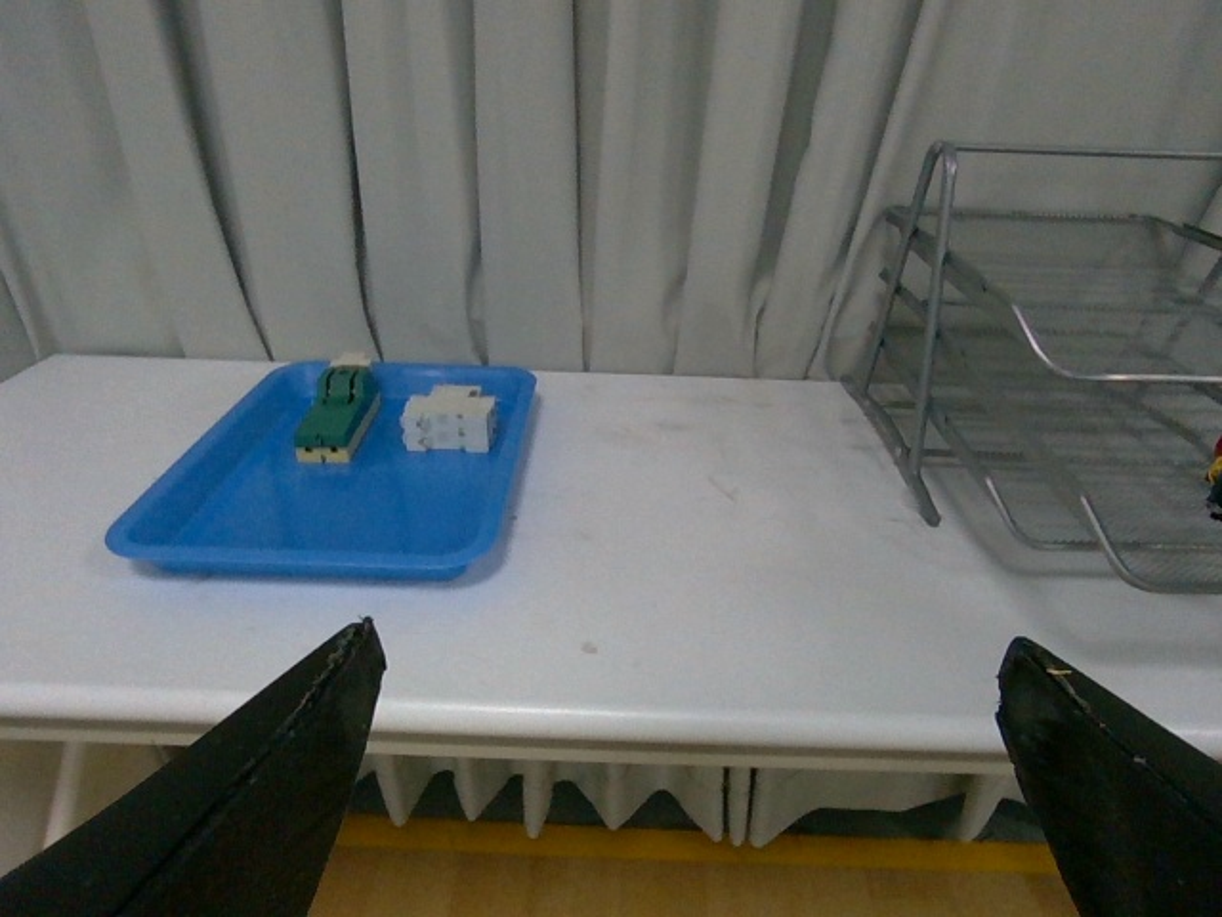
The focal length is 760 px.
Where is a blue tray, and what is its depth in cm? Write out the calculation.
Position in the image: (239, 507)
Edges: (174, 465), (514, 474)
Apparent size = sqrt((514 - 174)**2 + (474 - 465)**2) = 340 px
Physical size ~ 26.3 cm
Distance from the camera = focal length * physical size / apparent size = 760 * 26.3 / 340 = 58.8 cm
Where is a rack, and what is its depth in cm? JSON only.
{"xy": [1054, 362], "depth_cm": 47.1}
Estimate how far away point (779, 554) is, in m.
0.562
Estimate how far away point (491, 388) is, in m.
0.751
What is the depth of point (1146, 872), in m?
0.076
